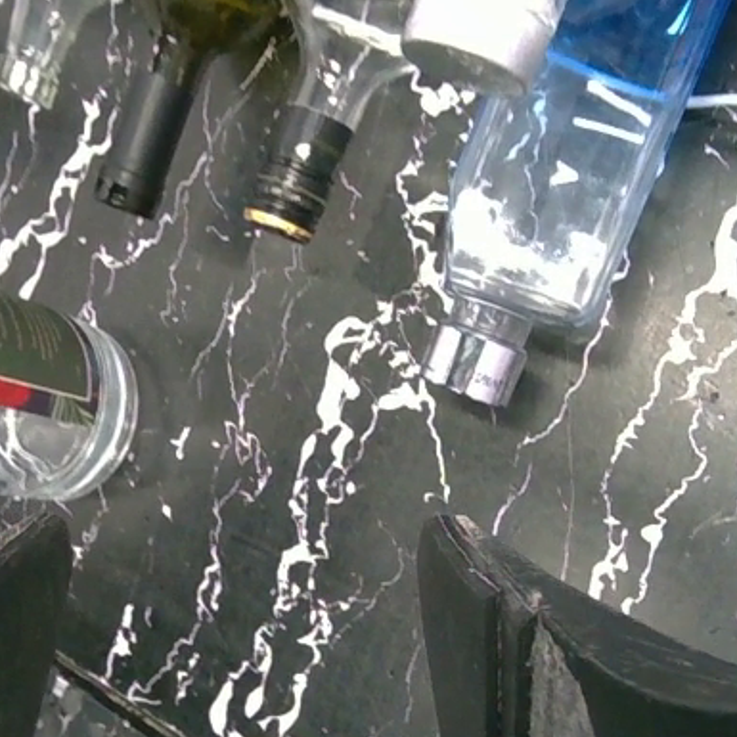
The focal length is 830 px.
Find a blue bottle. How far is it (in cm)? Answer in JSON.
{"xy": [565, 146], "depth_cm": 25.9}
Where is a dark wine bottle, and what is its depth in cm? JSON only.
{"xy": [205, 31], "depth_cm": 34.8}
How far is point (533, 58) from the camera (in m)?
0.19
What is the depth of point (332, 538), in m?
0.37
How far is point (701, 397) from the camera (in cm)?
30.3
